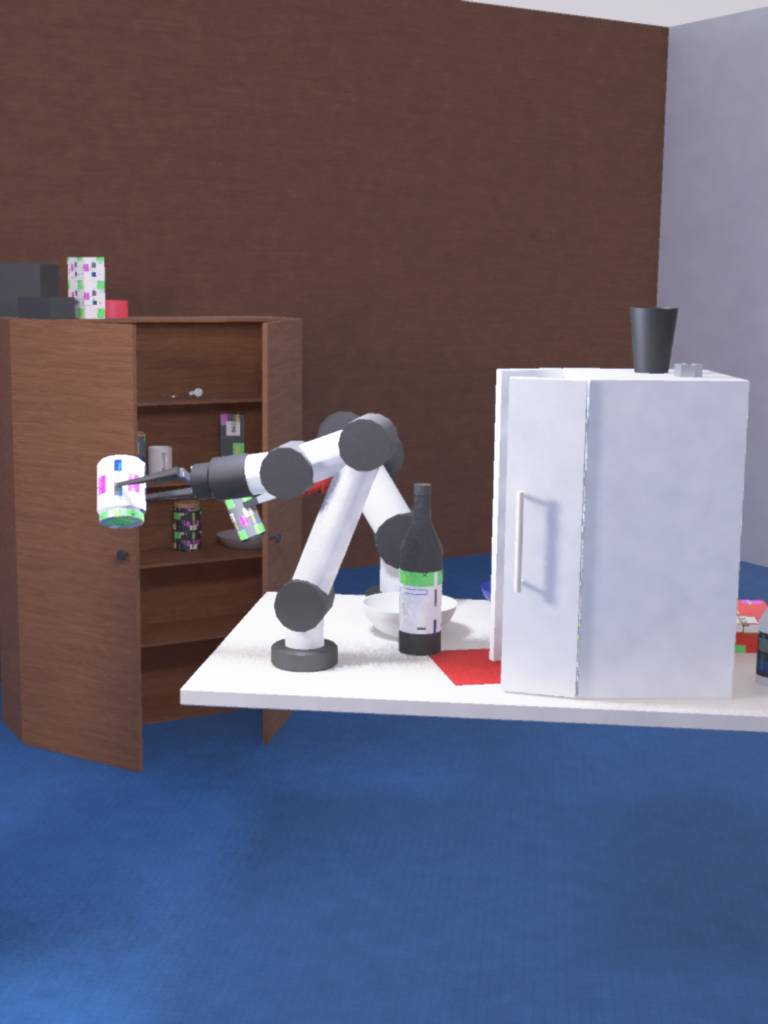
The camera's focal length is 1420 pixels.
The depth of the spot at x=128, y=102 exceeds that of the jar at x=122, y=498 by 3.1 meters.
As the crow flies, the jar at x=122, y=498 to the nut at x=688, y=370 is 1.0 meters.
The difference in camera distance, the spot at x=34, y=769 minus the bottle at x=420, y=581, is 1.3 meters.
